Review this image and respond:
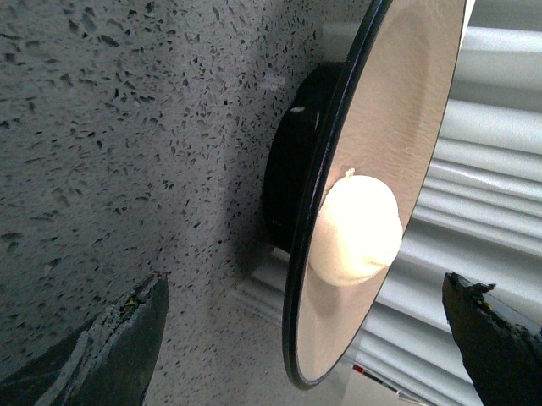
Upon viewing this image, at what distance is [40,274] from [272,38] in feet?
0.371

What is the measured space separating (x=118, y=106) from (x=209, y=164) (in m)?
0.042

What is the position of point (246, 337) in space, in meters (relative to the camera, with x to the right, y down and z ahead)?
(-0.014, 0.075, 0.195)

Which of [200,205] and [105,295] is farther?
[200,205]

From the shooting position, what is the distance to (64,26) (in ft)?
0.230

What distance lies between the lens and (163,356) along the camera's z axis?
0.435 ft

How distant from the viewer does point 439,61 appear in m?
0.210

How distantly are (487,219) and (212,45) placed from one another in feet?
1.908

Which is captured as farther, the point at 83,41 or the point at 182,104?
the point at 182,104

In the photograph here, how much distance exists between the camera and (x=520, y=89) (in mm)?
525

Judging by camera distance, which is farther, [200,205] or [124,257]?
[200,205]

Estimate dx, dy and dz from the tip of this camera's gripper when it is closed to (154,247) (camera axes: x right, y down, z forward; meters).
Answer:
(-0.046, -0.009, 0.011)

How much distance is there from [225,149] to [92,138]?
5.3 centimetres

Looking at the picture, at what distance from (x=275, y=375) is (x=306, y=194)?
0.223 m

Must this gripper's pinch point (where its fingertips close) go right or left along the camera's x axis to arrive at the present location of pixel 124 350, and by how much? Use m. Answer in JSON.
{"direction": "left", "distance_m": 0.041}

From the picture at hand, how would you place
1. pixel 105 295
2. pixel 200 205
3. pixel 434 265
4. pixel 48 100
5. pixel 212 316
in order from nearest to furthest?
1. pixel 48 100
2. pixel 105 295
3. pixel 200 205
4. pixel 212 316
5. pixel 434 265

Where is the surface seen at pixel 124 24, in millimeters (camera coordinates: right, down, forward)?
(-36, -44, 81)

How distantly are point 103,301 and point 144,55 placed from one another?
7.1cm

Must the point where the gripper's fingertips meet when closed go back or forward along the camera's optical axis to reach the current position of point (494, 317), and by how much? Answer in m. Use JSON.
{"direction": "back", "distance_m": 0.022}

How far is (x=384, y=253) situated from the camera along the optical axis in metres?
0.154

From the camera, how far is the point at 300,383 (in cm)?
13.2

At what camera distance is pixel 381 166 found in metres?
0.248

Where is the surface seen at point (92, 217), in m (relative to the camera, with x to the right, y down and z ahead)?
(-0.047, 0.003, 0.089)

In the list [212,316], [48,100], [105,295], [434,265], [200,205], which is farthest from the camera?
[434,265]

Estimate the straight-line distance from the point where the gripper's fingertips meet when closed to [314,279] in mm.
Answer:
85

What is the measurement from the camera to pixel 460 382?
62.1cm

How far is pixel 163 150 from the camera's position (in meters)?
0.102
